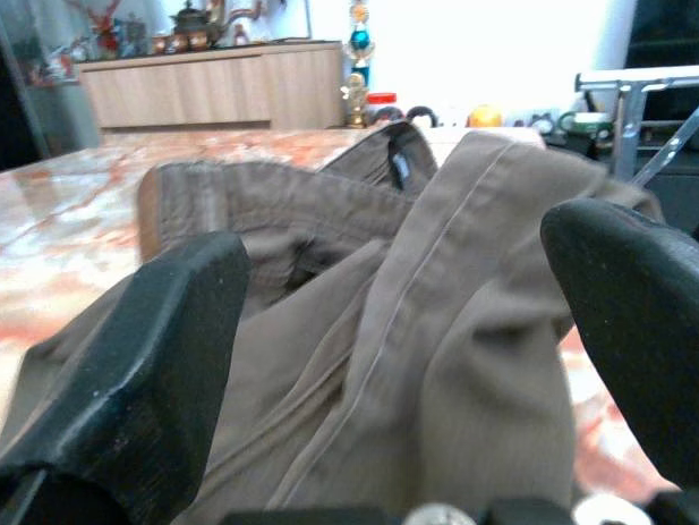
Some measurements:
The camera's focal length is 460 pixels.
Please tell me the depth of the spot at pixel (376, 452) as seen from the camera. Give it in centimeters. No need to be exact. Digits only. 12
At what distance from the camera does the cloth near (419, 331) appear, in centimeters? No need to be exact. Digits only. 14
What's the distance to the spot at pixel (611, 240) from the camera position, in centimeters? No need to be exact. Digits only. 8
